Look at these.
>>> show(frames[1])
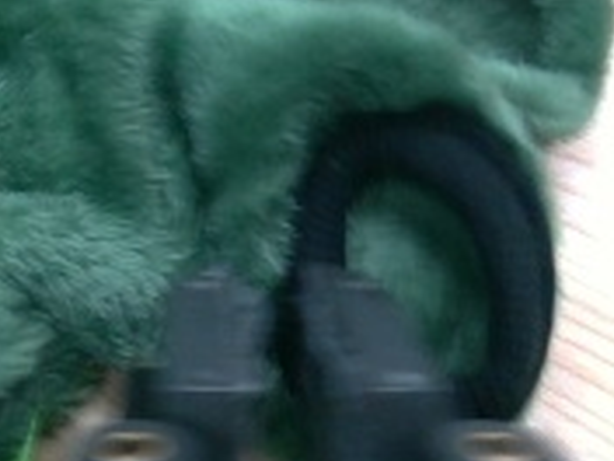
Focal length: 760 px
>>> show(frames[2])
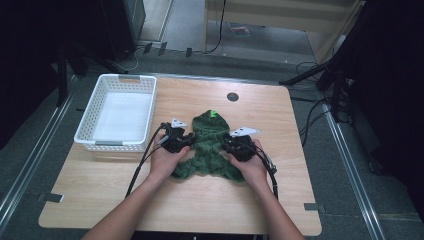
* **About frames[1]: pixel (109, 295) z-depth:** 9.7 cm
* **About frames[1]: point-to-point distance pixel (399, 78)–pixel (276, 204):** 2.2 cm
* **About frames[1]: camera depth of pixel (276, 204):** 10.4 cm
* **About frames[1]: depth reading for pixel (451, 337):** 10.2 cm
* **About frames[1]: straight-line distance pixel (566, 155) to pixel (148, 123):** 8.2 cm
